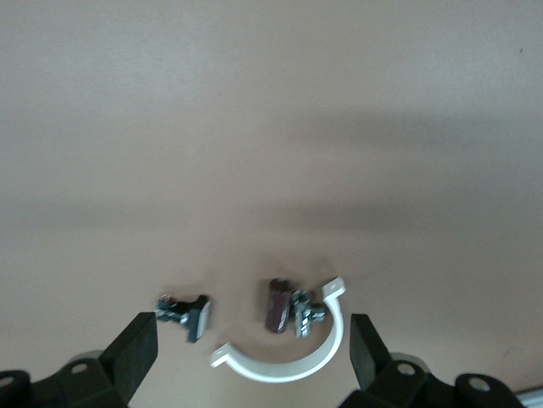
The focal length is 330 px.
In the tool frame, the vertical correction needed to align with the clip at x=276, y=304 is 73 millimetres down.
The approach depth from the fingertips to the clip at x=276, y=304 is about 221 millimetres.
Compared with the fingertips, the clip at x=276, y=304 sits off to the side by 12 millimetres to the right.
